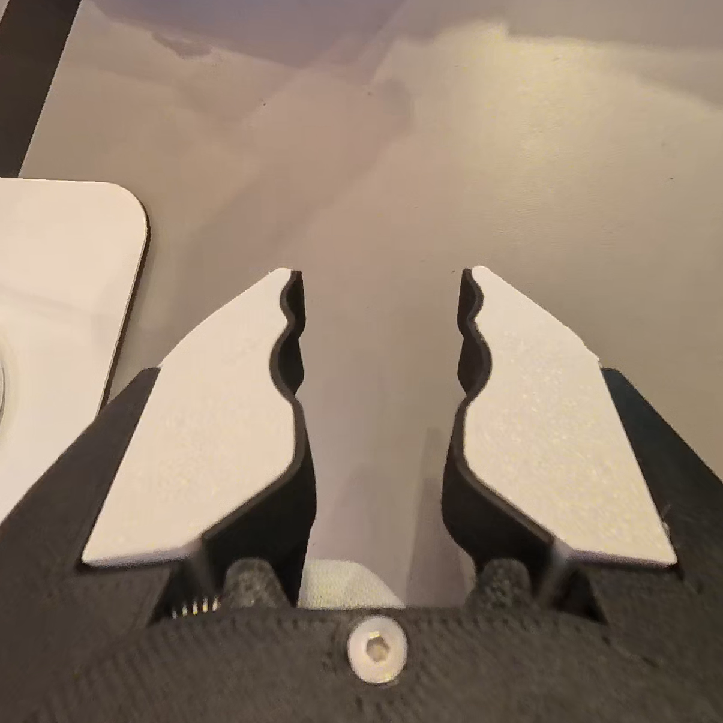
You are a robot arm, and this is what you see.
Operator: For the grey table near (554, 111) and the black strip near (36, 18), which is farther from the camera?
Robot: black strip
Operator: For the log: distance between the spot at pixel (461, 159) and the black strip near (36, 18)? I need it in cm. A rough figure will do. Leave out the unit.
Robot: 26
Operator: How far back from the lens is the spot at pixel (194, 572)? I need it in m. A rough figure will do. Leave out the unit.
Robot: 0.07
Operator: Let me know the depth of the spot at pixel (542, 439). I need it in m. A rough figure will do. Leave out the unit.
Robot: 0.08
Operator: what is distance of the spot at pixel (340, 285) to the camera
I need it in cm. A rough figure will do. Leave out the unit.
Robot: 20
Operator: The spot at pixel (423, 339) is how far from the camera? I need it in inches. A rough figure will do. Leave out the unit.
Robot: 8
